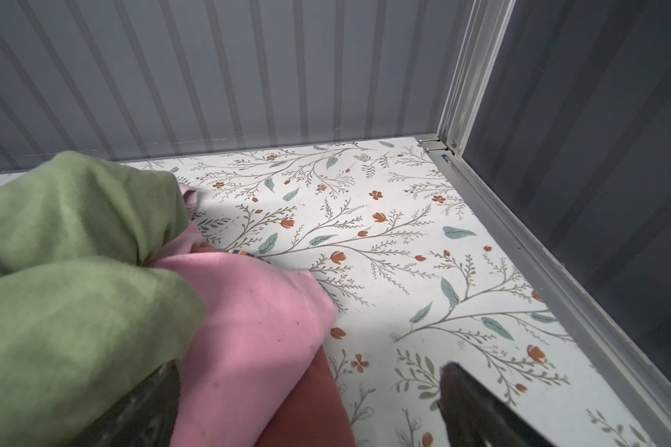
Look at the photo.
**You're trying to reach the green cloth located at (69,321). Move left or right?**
left

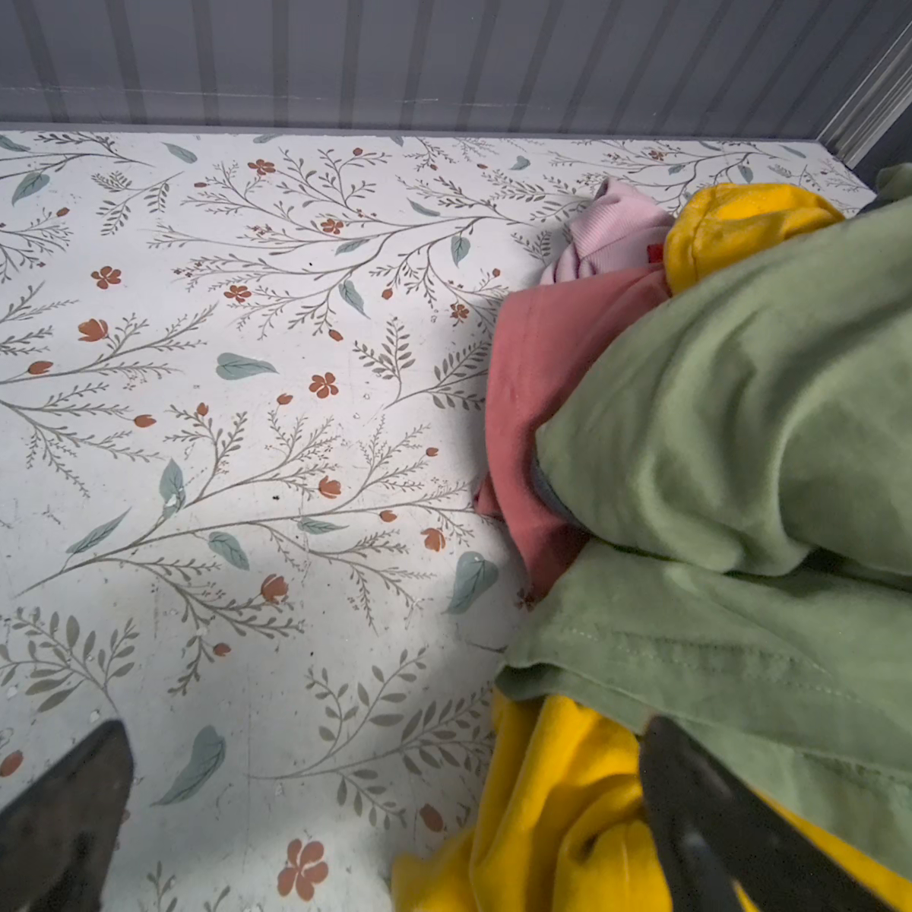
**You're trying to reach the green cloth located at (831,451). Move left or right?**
right

